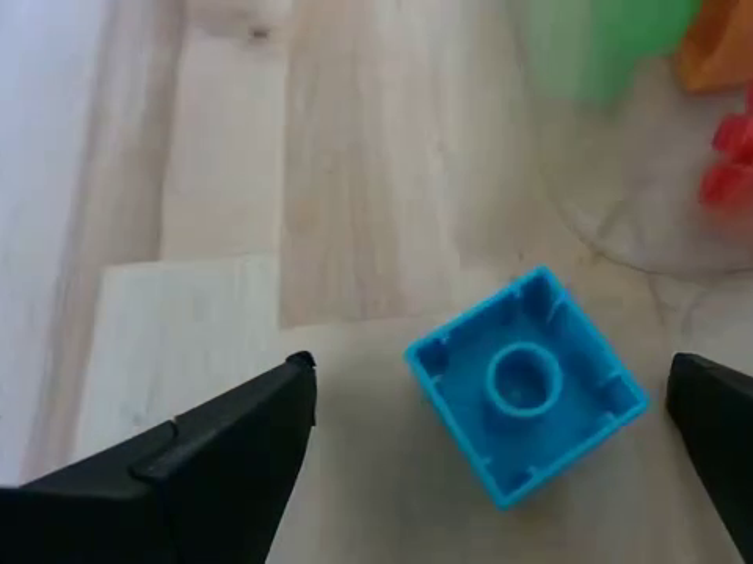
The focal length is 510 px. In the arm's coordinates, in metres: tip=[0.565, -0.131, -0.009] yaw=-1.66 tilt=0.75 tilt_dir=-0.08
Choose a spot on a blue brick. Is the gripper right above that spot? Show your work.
Blue brick: at (527, 381)
Spot straight below the gripper: (497, 375)
Gap right in the image ≈ 0.004 m
Gap up in the image ≈ -0.004 m
Image right, in the arm's axes = (cos(yaw), sin(yaw)) = (cos(-1.66), sin(-1.66)) = (-0.089, -0.996)
Image up, in the arm's axes = (-sin(yaw), cos(yaw)) = (0.996, -0.089)
Move = gap right * image right + gap up * image up = 0.004 * (-0.089, -0.996) + (-0.004) * (0.996, -0.089) = (-0.004, -0.004) m
New position = tip + move = (0.565, -0.131) + (-0.004, -0.004) = (0.561, -0.135) m
Distance to move = sqrt((-0.004)^2 + (-0.004)^2) = 0.006 m
Lined up (within 0.02 m)? 0.006 < 0.02, so yes
